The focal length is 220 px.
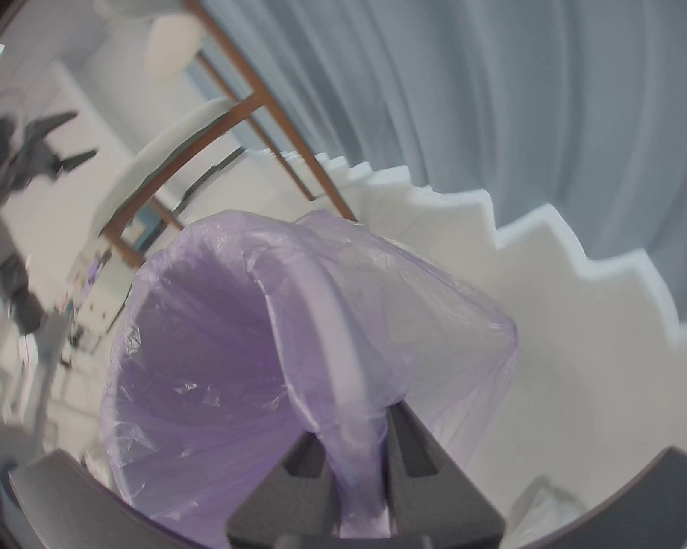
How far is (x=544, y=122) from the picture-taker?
0.196m

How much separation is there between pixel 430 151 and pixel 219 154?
10.009ft

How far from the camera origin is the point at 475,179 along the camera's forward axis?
1.359 feet

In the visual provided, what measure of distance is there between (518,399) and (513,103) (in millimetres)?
401

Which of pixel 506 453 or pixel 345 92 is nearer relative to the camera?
pixel 506 453

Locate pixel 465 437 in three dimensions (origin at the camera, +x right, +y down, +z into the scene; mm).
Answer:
(162, 224, 230)

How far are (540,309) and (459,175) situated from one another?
0.323m

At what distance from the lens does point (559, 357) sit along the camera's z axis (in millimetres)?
217

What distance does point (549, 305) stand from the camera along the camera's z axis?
260 millimetres

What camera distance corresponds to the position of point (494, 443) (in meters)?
0.209

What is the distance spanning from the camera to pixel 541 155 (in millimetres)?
234

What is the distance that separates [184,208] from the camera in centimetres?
226.2

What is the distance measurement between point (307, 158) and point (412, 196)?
297mm

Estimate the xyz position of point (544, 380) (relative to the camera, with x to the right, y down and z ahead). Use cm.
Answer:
(28.1, 15.2, 21.7)

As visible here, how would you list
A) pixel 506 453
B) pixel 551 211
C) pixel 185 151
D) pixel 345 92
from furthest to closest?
pixel 345 92, pixel 185 151, pixel 551 211, pixel 506 453

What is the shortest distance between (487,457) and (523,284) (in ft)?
0.899

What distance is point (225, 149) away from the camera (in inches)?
97.93

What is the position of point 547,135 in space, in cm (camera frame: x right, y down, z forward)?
(29.4, -21.0, 20.9)

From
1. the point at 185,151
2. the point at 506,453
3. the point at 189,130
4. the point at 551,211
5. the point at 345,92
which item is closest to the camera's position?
the point at 506,453

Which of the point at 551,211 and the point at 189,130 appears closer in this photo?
the point at 189,130

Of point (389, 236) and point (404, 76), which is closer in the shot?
point (404, 76)

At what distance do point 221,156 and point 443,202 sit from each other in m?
3.078

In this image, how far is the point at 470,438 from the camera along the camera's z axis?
0.746 ft
